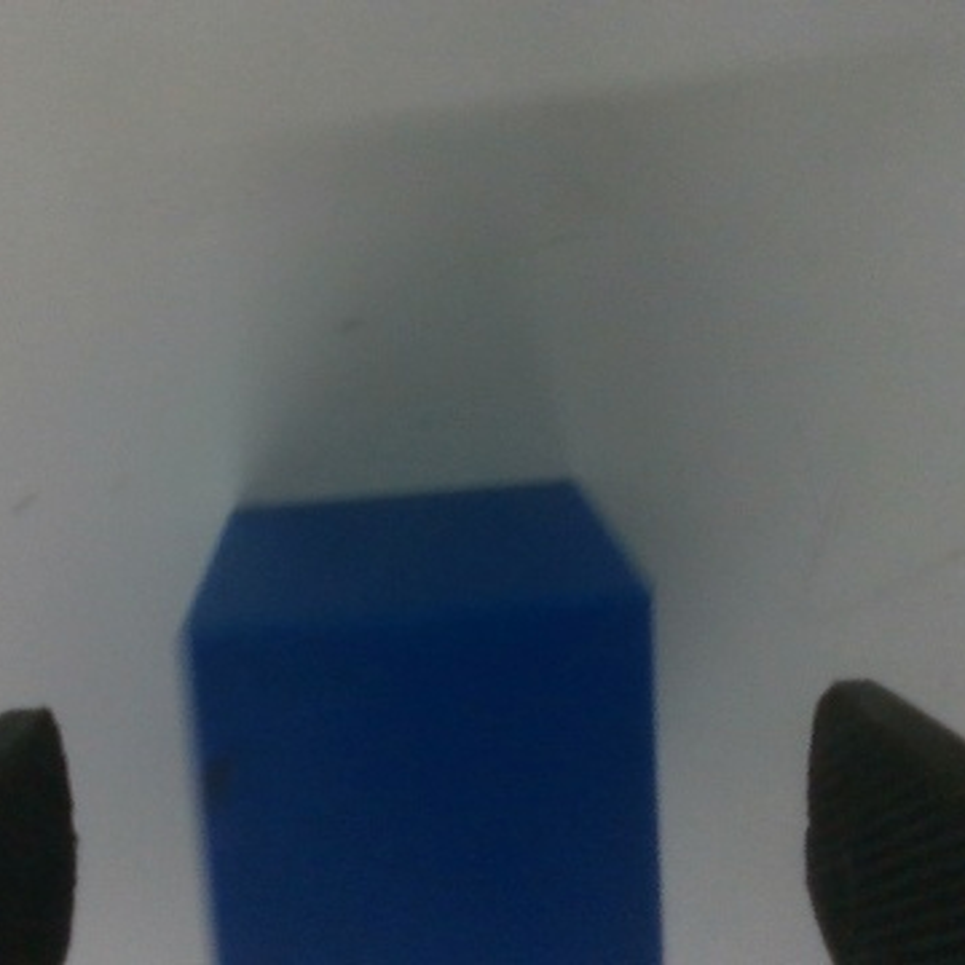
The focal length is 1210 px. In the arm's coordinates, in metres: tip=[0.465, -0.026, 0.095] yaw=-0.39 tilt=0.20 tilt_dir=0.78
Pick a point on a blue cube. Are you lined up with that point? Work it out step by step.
Blue cube: pixel (507, 700)
Going straight down, the gripper lands at: (425, 702)
Error right in the image ~ 0.010 m
Error up in the image ~ -0.001 m
Image right, in the arm's axes = (cos(yaw), sin(yaw)) = (cos(-0.39), sin(-0.39)) = (0.925, -0.380)
Image up, in the arm's axes = (-sin(yaw), cos(yaw)) = (0.380, 0.925)
Move = error right * image right + error up * image up = 0.010 * (0.925, -0.380) + (-0.001) * (0.380, 0.925) = (0.009, -0.005) m
New position = tip + move = (0.465, -0.026) + (0.009, -0.005) = (0.474, -0.031) m
Length of the move = sqrt(0.009**2 + (-0.005)**2) = 0.010 m
Lined up (within 0.02 m)? 0.010 < 0.02, so yes
